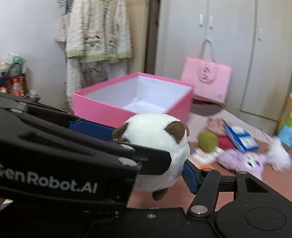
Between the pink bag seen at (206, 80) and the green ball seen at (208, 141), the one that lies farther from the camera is the pink bag.
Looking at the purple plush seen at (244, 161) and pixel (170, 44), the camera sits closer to the purple plush seen at (244, 161).
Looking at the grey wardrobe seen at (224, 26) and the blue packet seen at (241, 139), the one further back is the grey wardrobe.
